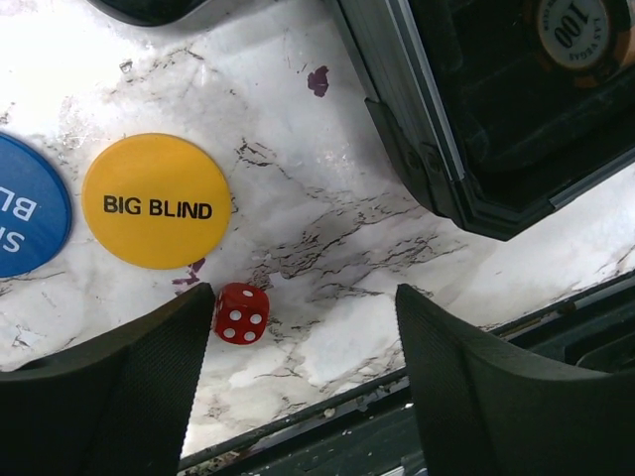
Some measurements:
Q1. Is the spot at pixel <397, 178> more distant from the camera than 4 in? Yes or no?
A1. yes

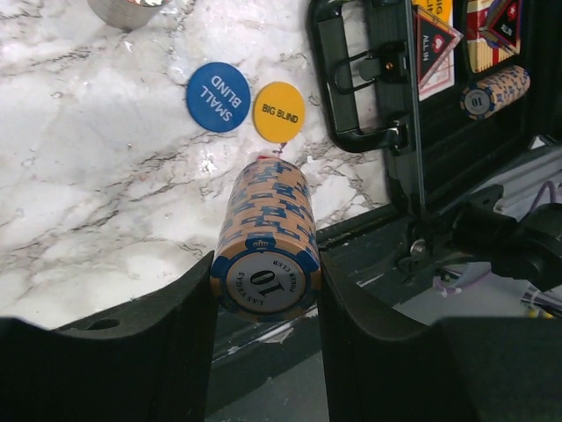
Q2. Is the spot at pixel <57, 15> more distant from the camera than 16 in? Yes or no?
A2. no

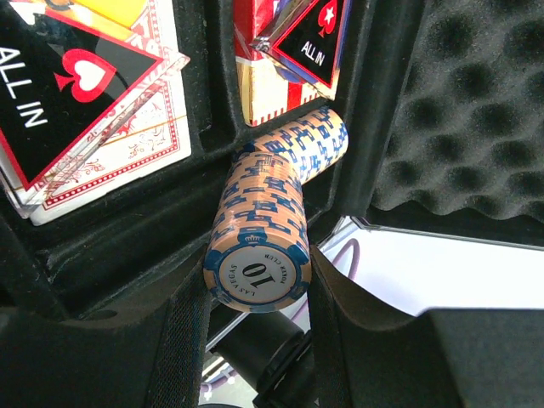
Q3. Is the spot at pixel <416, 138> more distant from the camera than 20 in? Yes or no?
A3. no

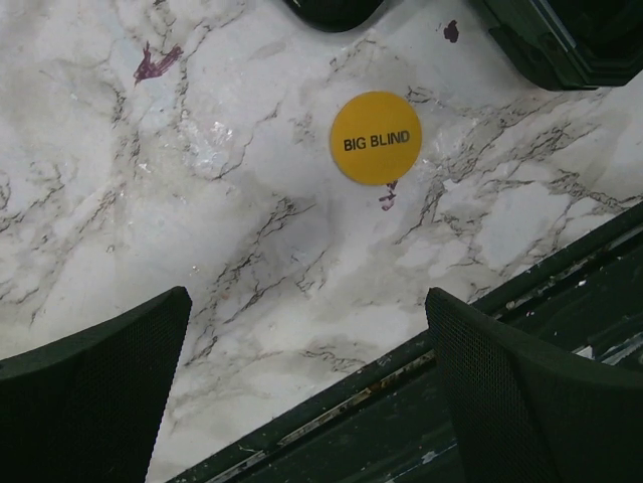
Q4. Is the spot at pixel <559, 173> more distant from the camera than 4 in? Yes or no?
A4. yes

